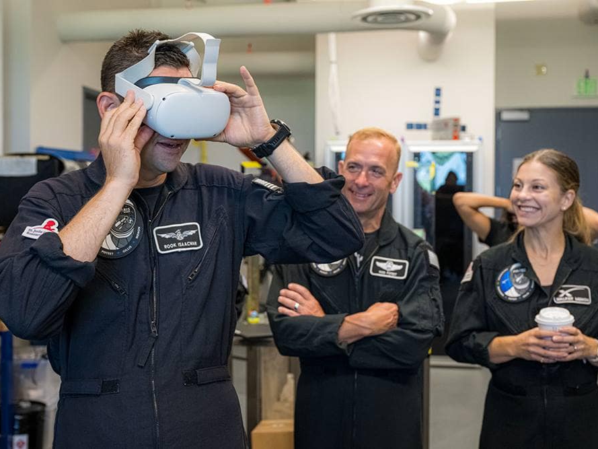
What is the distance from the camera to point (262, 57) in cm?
699

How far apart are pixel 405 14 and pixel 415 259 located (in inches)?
120

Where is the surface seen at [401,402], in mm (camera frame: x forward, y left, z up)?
(2131, -316, -547)

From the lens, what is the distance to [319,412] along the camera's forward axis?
212 cm

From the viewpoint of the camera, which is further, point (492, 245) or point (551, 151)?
point (492, 245)

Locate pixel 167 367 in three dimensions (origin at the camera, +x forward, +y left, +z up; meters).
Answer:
(1.31, 0.25, -0.27)

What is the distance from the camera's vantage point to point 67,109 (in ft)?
19.0

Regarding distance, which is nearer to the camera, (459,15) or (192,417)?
(192,417)

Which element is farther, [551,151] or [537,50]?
[537,50]

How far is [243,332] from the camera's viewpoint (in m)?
2.97

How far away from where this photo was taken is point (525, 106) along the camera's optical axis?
22.3 ft

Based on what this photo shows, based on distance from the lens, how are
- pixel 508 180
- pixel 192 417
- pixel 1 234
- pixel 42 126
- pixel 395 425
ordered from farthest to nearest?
pixel 508 180 → pixel 42 126 → pixel 1 234 → pixel 395 425 → pixel 192 417

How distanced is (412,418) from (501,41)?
5503 millimetres

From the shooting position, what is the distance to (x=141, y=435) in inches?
50.4

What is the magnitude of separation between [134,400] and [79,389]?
0.34ft

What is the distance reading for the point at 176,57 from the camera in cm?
138

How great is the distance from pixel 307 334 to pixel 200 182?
748mm

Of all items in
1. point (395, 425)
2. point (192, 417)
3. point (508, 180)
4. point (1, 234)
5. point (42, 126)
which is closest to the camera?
point (192, 417)

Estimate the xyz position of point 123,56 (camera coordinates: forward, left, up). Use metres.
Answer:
(1.37, 0.34, 0.33)

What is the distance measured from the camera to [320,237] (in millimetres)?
1479

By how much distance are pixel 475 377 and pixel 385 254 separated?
367 centimetres

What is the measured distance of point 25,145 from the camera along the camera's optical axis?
5.24m

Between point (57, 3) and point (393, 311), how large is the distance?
463cm
